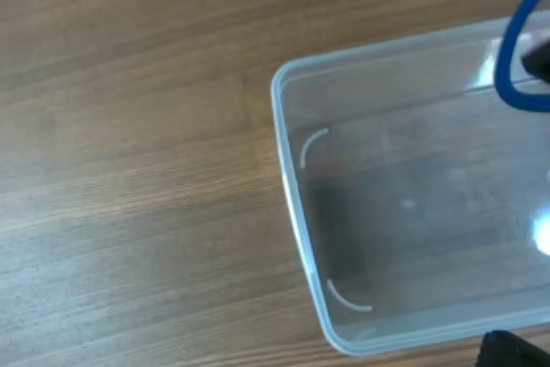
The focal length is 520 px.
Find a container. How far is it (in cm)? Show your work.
Location: (478, 228)
Opposite edges: (489, 23), (544, 321)
Span in the image = √((544 − 489)² + (321 − 23)²) = 303 px
Physical span ≈ 24.6 cm
Depth = focal length × physical span / span in the image = 520 × 24.6 / 303 = 42.2 cm
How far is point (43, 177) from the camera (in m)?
0.43
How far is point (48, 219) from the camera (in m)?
0.42
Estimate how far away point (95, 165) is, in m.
0.43
